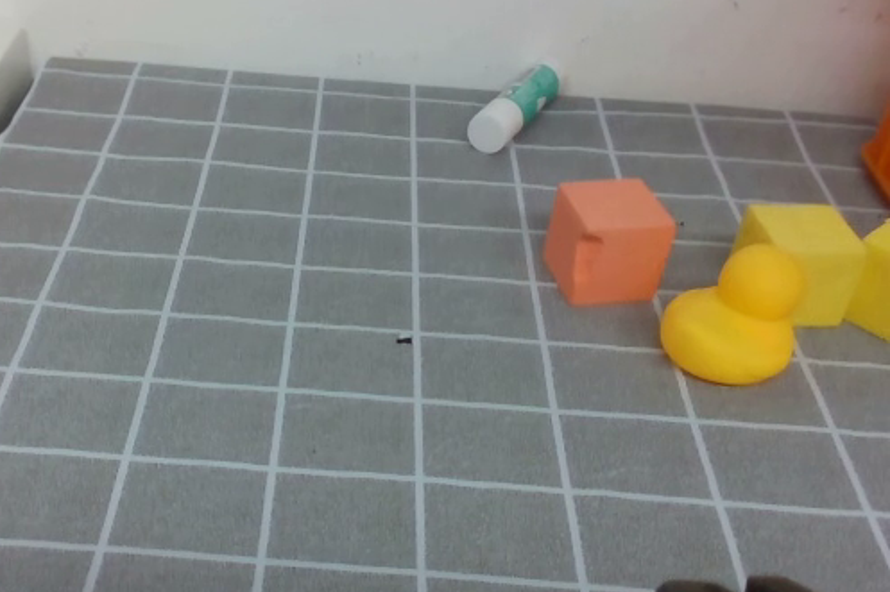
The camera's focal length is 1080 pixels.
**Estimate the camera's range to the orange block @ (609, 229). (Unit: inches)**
About 16.6in.

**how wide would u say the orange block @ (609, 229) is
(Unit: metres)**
About 0.051m.

